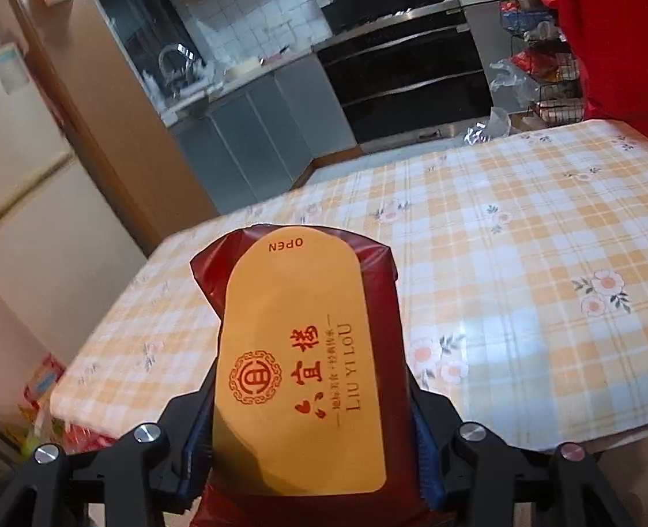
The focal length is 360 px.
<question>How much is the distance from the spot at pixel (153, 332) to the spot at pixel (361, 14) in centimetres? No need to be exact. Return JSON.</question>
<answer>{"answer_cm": 231}</answer>
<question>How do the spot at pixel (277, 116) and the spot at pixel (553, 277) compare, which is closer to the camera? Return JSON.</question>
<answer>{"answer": "spot at pixel (553, 277)"}</answer>
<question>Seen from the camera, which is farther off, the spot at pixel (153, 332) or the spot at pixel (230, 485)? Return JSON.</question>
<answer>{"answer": "spot at pixel (153, 332)"}</answer>
